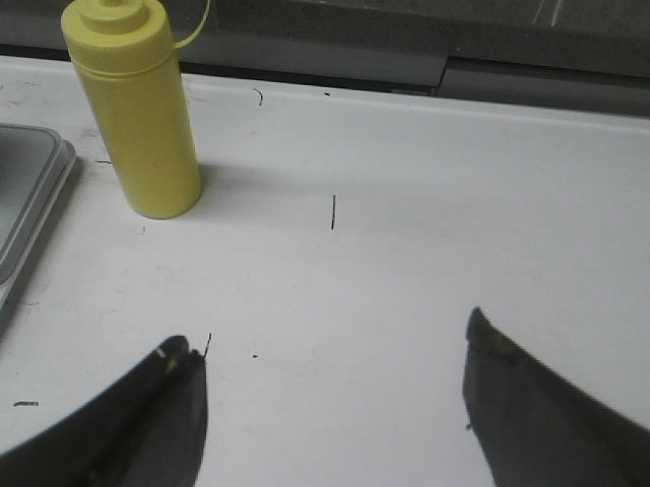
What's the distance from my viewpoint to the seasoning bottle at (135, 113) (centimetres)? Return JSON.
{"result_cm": 31.8}
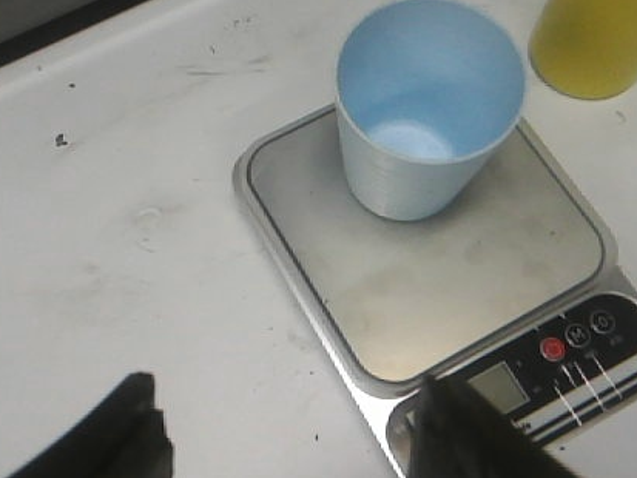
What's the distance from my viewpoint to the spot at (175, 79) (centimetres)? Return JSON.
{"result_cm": 43.6}
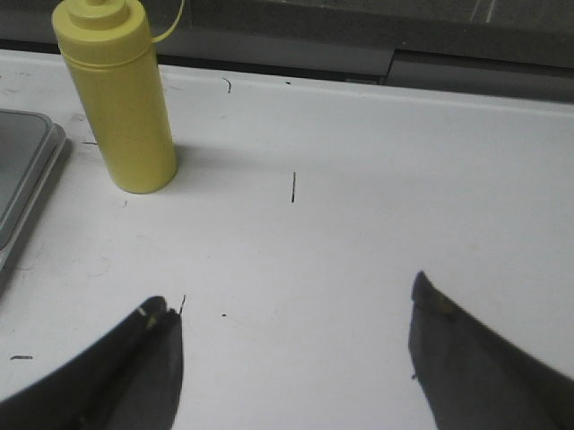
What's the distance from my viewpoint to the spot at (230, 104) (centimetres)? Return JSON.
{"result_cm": 49.3}
